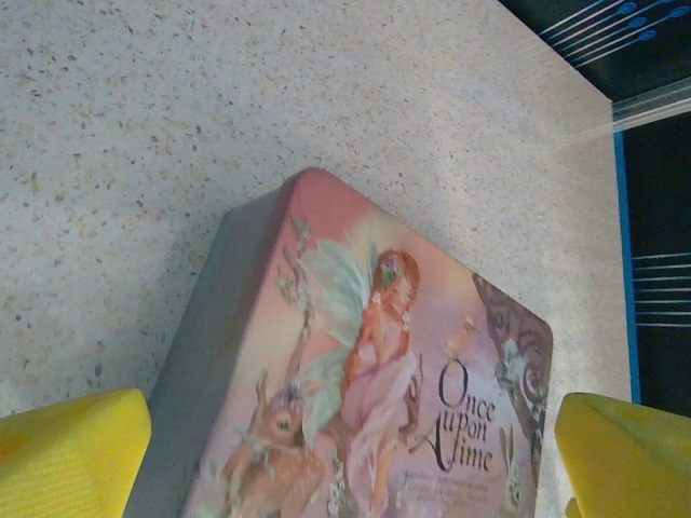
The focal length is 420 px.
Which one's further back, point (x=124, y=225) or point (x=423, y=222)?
point (x=423, y=222)
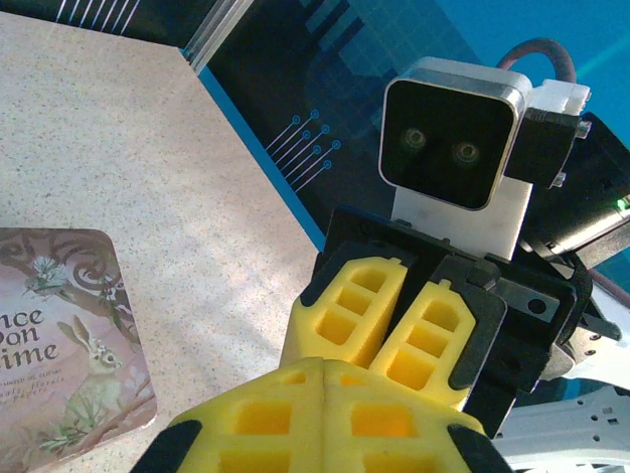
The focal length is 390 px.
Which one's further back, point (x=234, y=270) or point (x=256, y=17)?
point (x=256, y=17)
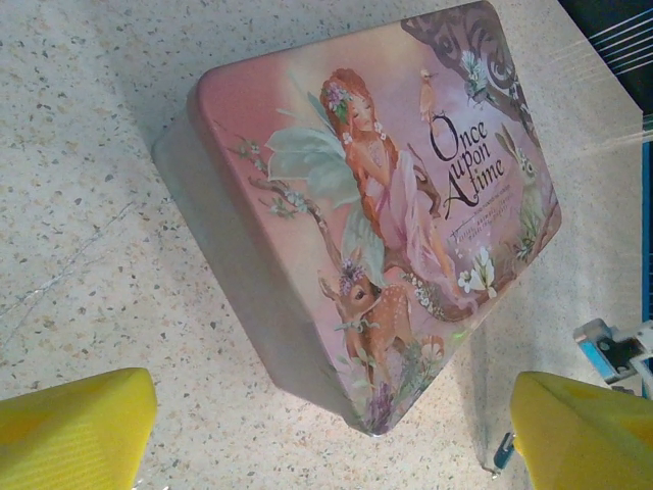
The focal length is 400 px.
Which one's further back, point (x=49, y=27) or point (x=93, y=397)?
point (x=49, y=27)
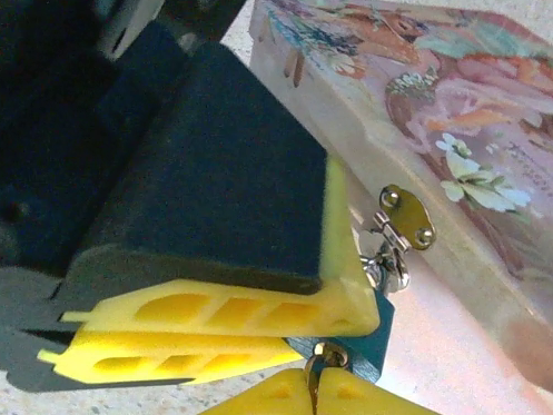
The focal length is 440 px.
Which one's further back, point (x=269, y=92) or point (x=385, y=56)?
point (x=385, y=56)
